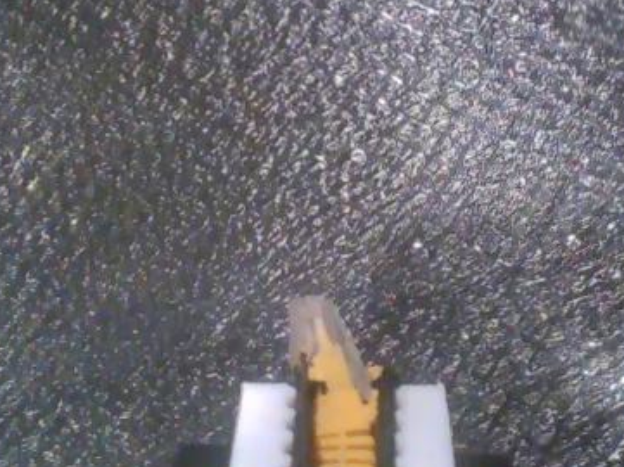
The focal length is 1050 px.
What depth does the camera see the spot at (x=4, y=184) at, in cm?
Estimated at 37.9 cm.
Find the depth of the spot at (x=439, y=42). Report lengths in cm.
35.4 cm from the camera.
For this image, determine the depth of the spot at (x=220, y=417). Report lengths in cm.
35.2 cm, roughly.
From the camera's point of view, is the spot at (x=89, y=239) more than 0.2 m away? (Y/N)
Y.
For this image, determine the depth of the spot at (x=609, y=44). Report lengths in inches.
I'd say 13.6 in.
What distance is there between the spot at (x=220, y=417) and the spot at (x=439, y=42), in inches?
They're about 5.7 in apart.
